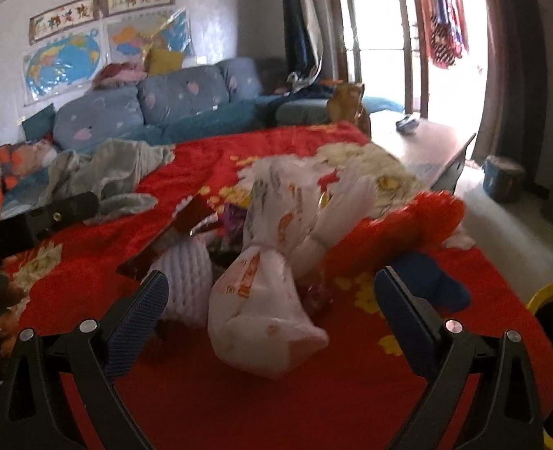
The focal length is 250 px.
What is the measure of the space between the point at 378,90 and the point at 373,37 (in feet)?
1.902

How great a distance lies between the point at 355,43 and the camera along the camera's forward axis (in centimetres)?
206.0

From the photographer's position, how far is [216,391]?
0.141m

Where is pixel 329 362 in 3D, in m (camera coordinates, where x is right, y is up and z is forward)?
(0.036, -0.095, 0.153)

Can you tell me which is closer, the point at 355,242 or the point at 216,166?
the point at 355,242

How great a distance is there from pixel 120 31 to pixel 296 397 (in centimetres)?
317.3

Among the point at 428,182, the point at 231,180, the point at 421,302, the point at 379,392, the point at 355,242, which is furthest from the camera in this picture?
the point at 428,182

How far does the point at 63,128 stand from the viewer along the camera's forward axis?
5.315 feet

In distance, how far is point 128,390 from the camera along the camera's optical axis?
135 mm

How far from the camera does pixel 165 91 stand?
2094 mm

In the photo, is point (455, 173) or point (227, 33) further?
point (227, 33)

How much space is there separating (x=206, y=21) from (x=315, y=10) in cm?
130.3

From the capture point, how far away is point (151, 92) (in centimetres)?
202.8

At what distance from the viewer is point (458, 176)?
1182 millimetres

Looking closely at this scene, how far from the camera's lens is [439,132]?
3.625 ft

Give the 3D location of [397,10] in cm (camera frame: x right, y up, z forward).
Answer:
(117.0, 195.9, 151.3)

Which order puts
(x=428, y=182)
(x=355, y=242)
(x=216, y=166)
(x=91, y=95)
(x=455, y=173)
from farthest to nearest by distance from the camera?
1. (x=91, y=95)
2. (x=455, y=173)
3. (x=428, y=182)
4. (x=216, y=166)
5. (x=355, y=242)

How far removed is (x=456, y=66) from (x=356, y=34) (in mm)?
1123

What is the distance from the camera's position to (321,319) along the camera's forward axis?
185 millimetres

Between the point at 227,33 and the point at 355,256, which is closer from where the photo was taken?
the point at 355,256

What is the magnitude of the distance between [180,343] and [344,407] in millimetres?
129

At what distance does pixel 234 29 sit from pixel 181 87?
3.814 feet

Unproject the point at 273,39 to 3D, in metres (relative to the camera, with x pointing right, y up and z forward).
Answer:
(-0.025, 2.465, 2.744)
